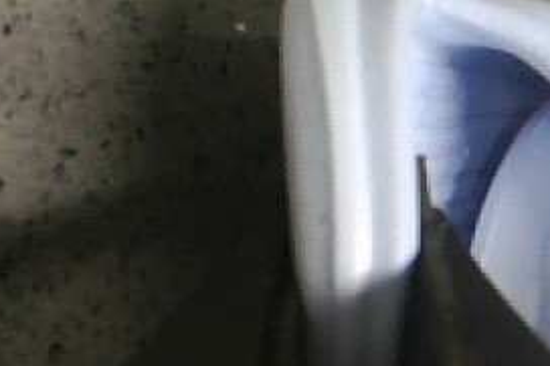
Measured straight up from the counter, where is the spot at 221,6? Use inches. 0.0
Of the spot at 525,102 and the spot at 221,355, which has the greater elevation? spot at 221,355
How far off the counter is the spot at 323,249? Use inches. 1.5
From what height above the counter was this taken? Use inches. 4.5
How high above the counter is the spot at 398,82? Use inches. 1.6
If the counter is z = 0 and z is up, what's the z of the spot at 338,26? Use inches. 1.4
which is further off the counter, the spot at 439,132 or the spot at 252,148 spot at 439,132
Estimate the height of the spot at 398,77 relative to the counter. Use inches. 1.6
